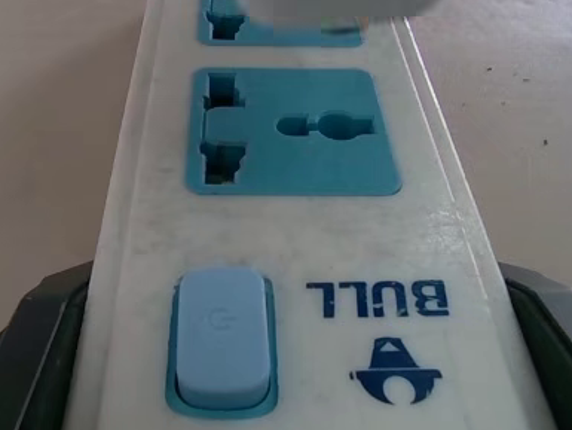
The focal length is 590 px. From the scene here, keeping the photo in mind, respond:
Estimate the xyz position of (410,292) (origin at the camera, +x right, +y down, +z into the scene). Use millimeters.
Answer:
(16, 10, 76)

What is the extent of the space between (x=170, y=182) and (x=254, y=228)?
1.6 cm

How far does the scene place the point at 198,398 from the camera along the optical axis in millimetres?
63

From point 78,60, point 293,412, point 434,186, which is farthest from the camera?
point 78,60

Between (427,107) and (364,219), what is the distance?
0.031 m

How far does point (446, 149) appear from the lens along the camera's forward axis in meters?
0.097

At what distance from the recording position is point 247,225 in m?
0.081

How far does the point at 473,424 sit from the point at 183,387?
0.105ft

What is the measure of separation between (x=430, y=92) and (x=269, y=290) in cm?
5.1

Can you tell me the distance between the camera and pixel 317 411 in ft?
0.214

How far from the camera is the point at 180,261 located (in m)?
0.076

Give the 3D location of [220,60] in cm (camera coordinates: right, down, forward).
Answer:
(-1.2, -2.8, 10.7)

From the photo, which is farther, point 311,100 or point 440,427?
point 311,100

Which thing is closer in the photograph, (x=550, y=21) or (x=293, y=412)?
(x=293, y=412)

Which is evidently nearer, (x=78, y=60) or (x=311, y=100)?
(x=311, y=100)

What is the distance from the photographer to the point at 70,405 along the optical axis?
6.3 centimetres

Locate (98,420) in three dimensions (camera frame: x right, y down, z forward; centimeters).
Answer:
(-2.0, 2.2, 6.2)

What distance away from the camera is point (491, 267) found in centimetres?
8.0

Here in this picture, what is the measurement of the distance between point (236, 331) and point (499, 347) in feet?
0.103

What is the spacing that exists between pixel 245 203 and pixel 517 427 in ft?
0.143

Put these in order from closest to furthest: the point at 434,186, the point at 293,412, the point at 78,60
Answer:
the point at 293,412 → the point at 434,186 → the point at 78,60

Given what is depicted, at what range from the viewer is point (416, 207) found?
8.6cm

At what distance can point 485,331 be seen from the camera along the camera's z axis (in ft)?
0.239
